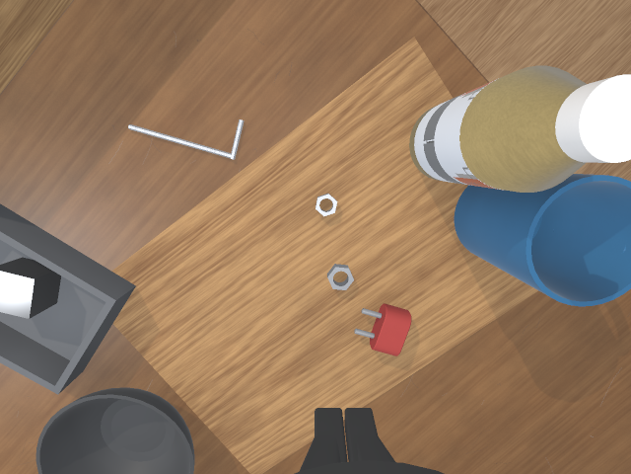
Query: From where this photo was taken, how far away is the nut at [340, 284] (centimeters)? Digits only.
Result: 31.7
Query: Range to the bowl at [116, 436] (centimeters)? Digits only.
Result: 34.4
Query: Say which is nearer to the lens: the bottle at [525, 130] or the hex key at [193, 144].
Result: bottle
Query: Not the pixel distance, the real one: how far is the hex key at [193, 144] from the bowl at [116, 436] (centimeters)? Digits only.
Result: 27.3
Query: Find the distance between the block at [27, 287] and the camera. In centimeters, please. Digits only.
Result: 28.2
Query: I want to know how far the mug at [563, 238] is from the camera. In centimeters, please. Digits only.
Result: 28.2
Query: What is the distance between the spot at pixel [267, 144] and the mug at [563, 238], measured point to point (centimeters)? Digits only.
Result: 23.7
Query: Can you tell how far the plug at [387, 329] is from the camera (centimeters)? Digits only.
Result: 30.7
